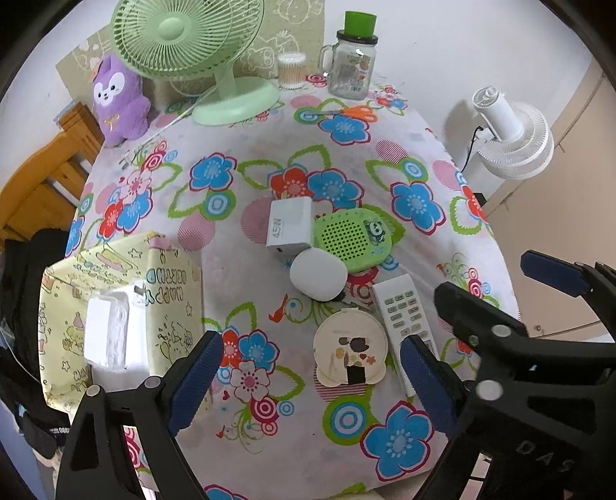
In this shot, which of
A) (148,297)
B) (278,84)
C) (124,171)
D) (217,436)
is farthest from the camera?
(278,84)

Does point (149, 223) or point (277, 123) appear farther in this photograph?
point (277, 123)

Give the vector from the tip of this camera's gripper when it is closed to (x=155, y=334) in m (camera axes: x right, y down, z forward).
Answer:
(-0.107, 0.011, 0.004)

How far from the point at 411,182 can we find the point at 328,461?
14.31 inches

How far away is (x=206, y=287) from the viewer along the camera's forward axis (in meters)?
0.242

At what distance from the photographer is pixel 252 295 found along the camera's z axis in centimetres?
24.1

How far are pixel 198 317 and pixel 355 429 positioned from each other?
0.196 metres

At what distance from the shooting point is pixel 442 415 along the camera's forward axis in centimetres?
6.1

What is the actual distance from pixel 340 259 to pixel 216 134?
0.301 metres

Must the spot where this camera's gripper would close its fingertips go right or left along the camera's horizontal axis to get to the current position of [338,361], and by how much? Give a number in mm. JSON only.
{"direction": "right", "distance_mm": 28}

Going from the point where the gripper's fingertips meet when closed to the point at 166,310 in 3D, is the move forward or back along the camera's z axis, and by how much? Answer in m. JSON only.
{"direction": "forward", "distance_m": 0.022}

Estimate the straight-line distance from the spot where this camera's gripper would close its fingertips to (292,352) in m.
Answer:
0.106

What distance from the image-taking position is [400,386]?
211 millimetres

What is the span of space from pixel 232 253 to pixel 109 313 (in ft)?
0.542

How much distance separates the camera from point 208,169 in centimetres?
30.0

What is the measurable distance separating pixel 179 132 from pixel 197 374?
433mm

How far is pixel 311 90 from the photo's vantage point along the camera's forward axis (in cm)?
37.8

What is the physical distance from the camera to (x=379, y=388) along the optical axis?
0.211 meters

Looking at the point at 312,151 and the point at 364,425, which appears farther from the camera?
the point at 312,151

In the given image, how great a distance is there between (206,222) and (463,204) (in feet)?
1.186

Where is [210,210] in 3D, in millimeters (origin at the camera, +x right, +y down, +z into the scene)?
(-127, -74, 275)

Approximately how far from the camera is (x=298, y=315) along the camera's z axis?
9.28 inches

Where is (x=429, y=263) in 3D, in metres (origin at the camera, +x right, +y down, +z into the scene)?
(0.141, -0.007, 0.257)

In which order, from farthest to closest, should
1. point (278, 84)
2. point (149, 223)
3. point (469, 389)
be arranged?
point (278, 84) → point (149, 223) → point (469, 389)

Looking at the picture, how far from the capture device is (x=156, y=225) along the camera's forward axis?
268 mm

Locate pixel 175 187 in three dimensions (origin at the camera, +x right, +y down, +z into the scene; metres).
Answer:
(-0.195, -0.117, 0.289)

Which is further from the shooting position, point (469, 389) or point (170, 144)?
point (170, 144)
